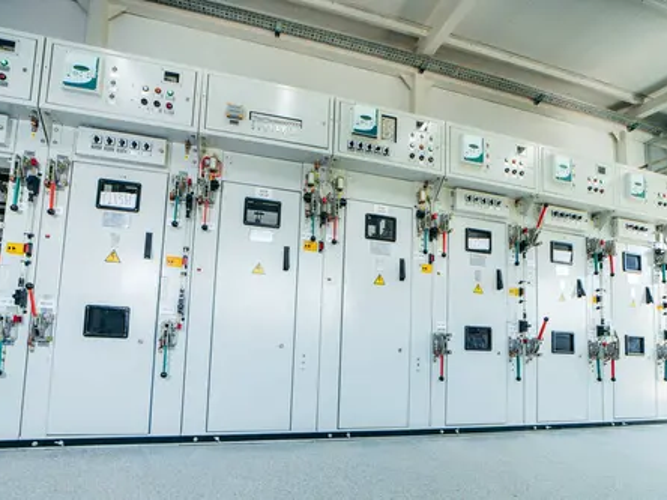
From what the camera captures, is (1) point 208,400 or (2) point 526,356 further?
(2) point 526,356

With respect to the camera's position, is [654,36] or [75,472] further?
[654,36]

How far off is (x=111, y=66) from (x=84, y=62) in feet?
0.60

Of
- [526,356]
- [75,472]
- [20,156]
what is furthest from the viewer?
[526,356]

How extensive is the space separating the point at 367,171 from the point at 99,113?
2239 millimetres

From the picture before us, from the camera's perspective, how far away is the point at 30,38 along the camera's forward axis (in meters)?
3.17

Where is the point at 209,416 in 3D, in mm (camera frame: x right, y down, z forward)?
(-957, 1282, 3508)

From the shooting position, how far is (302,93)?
3840mm

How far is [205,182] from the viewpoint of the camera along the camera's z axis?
3630 mm

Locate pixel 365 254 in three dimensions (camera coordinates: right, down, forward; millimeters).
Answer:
(286, 40, 4158)

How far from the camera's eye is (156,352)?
11.2 ft

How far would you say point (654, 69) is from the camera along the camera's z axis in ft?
18.9

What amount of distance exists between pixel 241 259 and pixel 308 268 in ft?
1.92

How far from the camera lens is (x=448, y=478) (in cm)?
297

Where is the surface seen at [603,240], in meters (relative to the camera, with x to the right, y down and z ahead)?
(3.04, -0.10, 5.33)

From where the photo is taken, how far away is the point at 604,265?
5.40m

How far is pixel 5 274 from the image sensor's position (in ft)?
10.4

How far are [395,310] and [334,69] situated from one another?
2.82 metres

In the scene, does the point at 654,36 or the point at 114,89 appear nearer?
the point at 114,89

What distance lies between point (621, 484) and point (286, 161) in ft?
11.0

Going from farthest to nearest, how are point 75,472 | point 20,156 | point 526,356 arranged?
1. point 526,356
2. point 20,156
3. point 75,472

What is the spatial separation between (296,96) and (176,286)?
1821 millimetres

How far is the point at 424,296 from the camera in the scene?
14.3 feet
